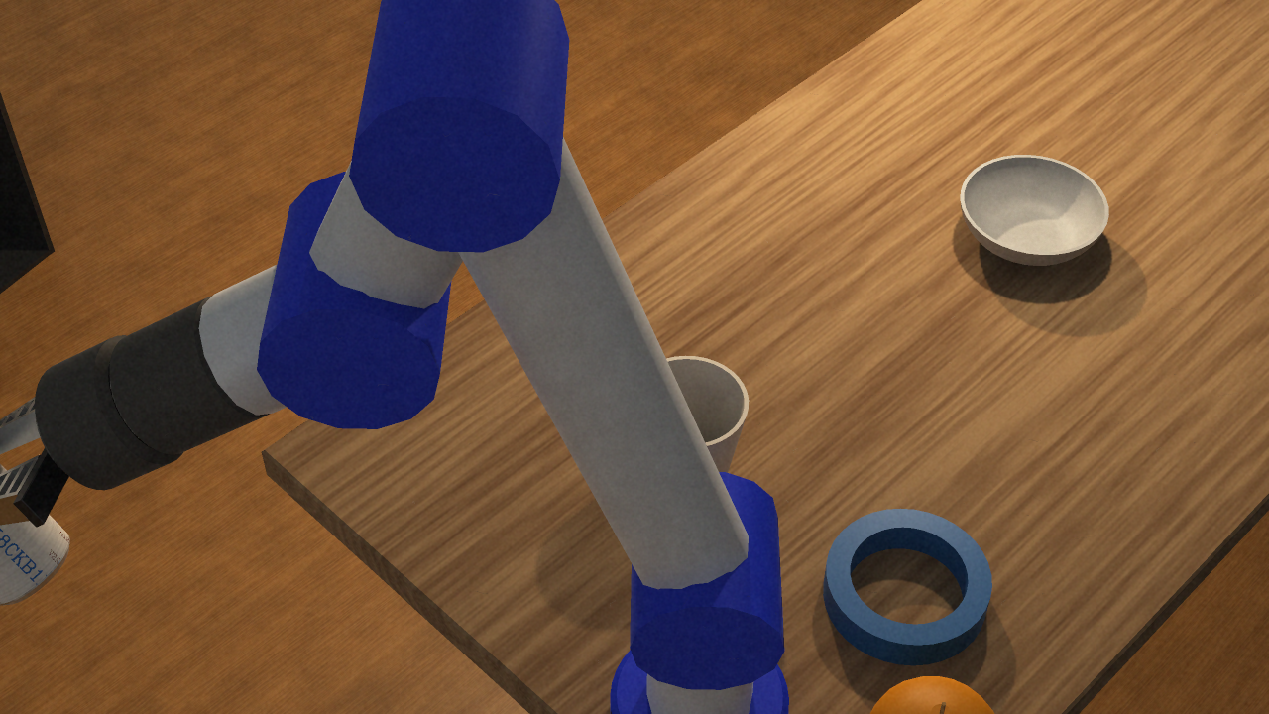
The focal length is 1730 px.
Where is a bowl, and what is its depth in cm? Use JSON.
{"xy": [1033, 209], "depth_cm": 138.4}
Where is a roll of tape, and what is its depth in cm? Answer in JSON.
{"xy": [890, 633], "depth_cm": 109.2}
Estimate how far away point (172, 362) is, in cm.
81.8
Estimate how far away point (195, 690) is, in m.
1.93
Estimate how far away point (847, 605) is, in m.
1.11
